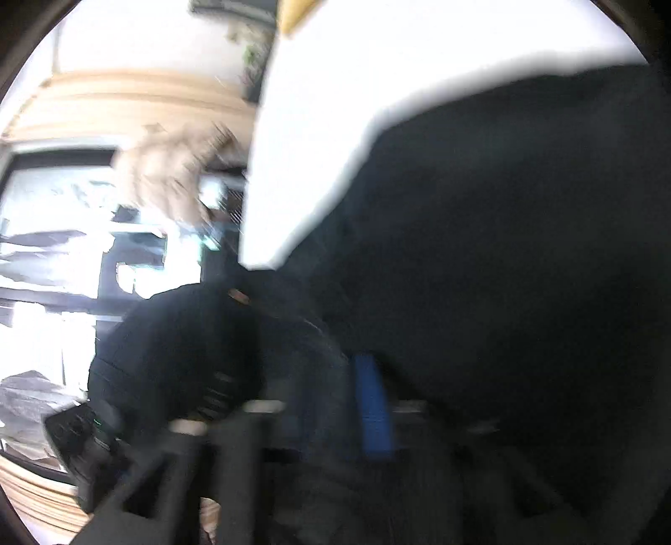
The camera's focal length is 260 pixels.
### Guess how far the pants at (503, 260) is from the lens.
3.3 in

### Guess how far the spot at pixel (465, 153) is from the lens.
3.8 in

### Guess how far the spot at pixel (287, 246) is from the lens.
10.2 in

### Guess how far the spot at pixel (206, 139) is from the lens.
39.2 in

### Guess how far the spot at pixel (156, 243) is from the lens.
81.4 in

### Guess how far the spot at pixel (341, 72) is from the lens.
8.2 in

